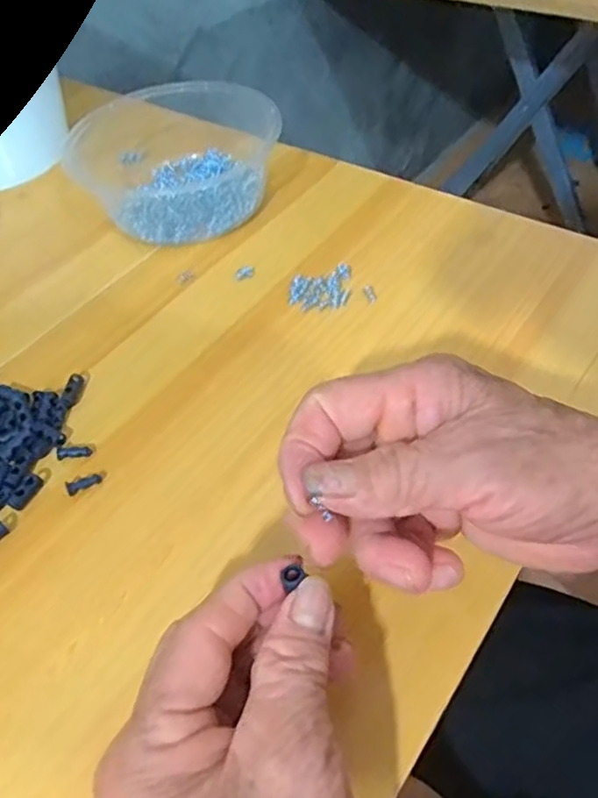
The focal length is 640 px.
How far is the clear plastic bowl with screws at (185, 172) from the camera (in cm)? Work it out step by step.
Endpoints: (61, 152), (272, 150)
True size ≈ 14.8 cm
Size in pixels = √((272 − 61)² + (152 − 150)²) = 211 px
Depth = focal length × true size ÷ size in pixels = 640 × 14.8 ÷ 211 = 44.9 cm
